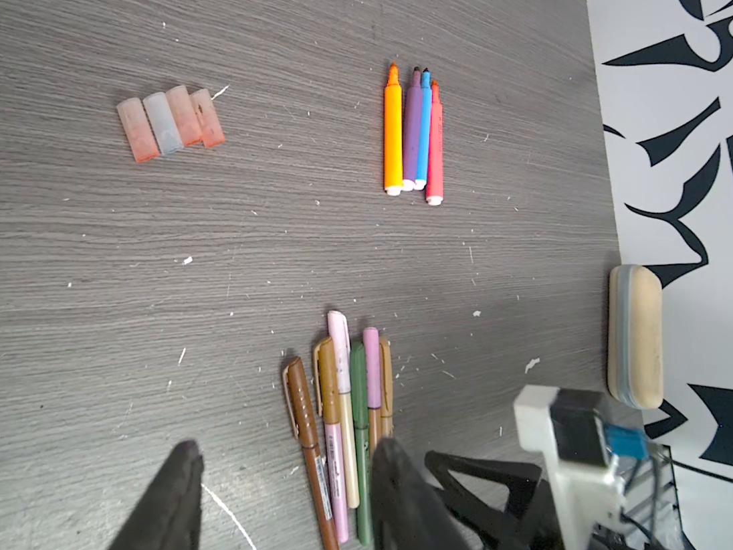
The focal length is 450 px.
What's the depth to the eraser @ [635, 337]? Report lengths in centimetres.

The estimated depth of the eraser @ [635, 337] from the camera is 68.3 cm.

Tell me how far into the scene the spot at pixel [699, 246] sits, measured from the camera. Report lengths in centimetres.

The camera is separated from the spot at pixel [699, 246] by 76.4 cm.

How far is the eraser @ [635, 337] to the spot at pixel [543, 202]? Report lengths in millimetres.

The distance of the eraser @ [635, 337] from the spot at pixel [543, 202] is about 211 mm.

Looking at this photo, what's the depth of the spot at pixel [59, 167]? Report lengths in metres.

In this image, the depth of the spot at pixel [59, 167] is roughly 0.231 m.

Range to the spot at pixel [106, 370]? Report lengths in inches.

The depth of the spot at pixel [106, 370] is 9.8 in.

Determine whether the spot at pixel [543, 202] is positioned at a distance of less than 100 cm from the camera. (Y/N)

Y.

